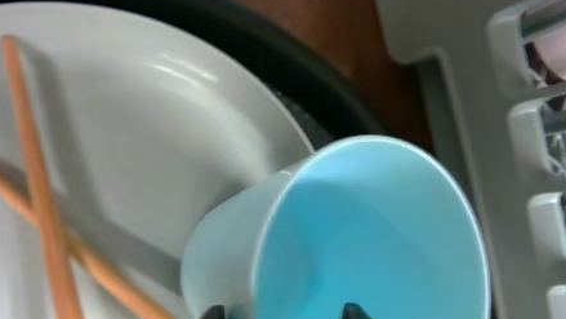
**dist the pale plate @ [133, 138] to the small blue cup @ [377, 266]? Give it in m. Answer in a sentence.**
From the pale plate @ [133, 138] to the small blue cup @ [377, 266] it is 0.104 m.

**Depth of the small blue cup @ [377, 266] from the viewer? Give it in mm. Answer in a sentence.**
From the lens, the small blue cup @ [377, 266] is about 143 mm away.

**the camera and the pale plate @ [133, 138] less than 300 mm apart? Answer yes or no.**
Yes.

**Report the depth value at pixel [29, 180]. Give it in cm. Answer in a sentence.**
From the lens, pixel [29, 180] is about 14.0 cm away.

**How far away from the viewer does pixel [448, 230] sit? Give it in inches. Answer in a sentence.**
The camera is separated from pixel [448, 230] by 4.9 in.

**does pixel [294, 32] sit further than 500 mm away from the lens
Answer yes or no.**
No.

